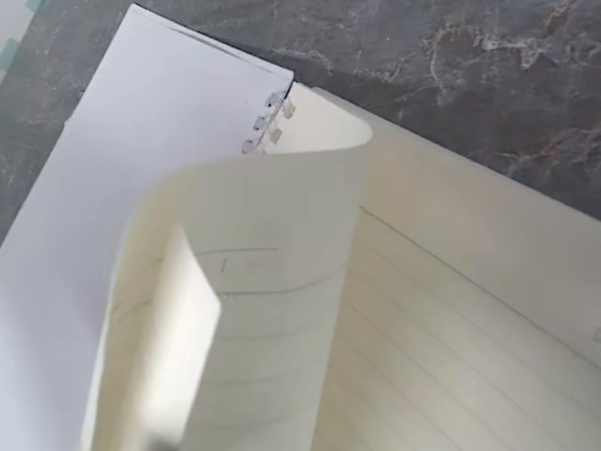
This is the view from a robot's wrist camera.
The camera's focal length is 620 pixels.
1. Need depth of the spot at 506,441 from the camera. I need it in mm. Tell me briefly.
Somewhere near 165 mm.
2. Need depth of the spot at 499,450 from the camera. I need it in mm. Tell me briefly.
Somewhere near 166 mm.
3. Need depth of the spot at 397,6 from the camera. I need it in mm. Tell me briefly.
Somewhere near 232 mm.
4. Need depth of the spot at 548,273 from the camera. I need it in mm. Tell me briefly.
Somewhere near 171 mm.
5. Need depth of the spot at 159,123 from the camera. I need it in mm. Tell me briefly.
Somewhere near 307 mm.
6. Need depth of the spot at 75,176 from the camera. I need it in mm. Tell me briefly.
Somewhere near 350 mm.
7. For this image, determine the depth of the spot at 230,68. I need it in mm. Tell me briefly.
Roughly 284 mm.
